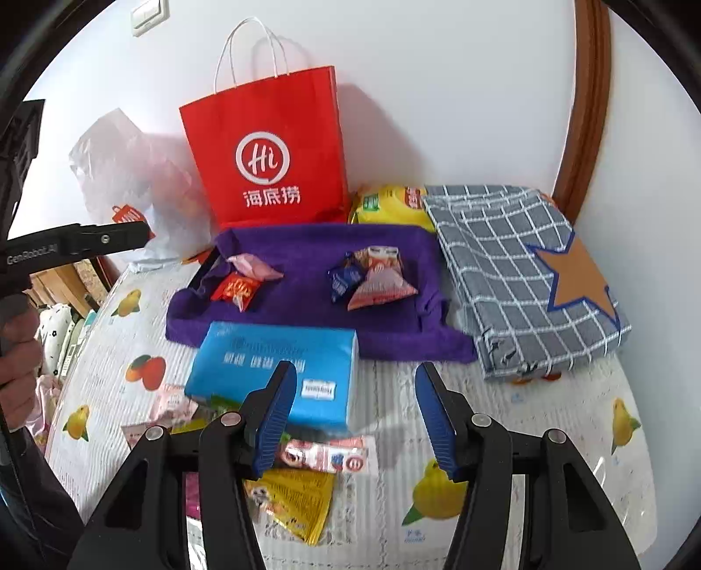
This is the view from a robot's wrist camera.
What distance is the spot at pixel (323, 140) from the camera at? Give it in inches. 12.3 inches
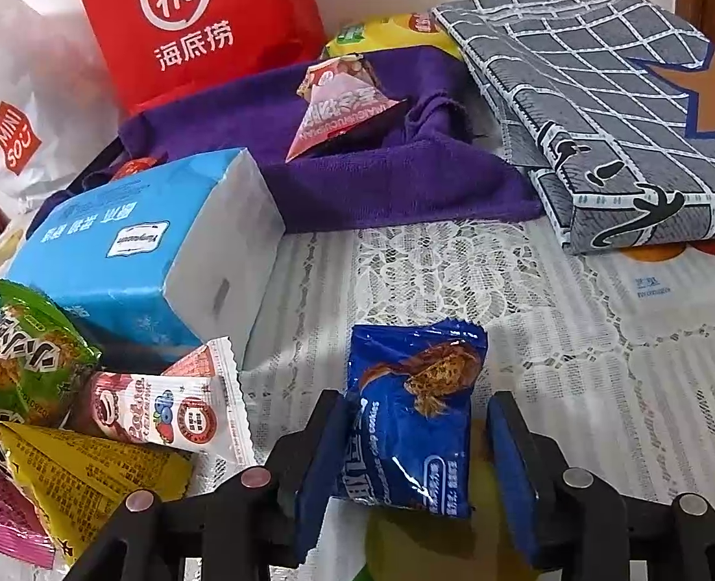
What distance is the spot at pixel (261, 335) from the camera at? Give it in inches. 6.5 inches
